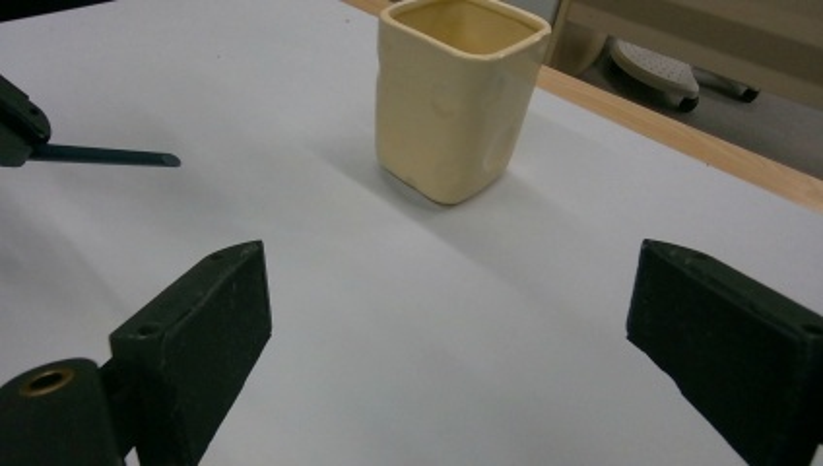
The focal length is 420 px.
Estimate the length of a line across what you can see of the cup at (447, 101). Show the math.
Physical span ≈ 9.5 cm
Opposite edges: (377, 100), (529, 104)
Apparent span = √((529 - 377)² + (104 - 100)²) = 152 px
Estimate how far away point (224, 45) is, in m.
0.43
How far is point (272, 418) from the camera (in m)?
0.19
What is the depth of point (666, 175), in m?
0.34
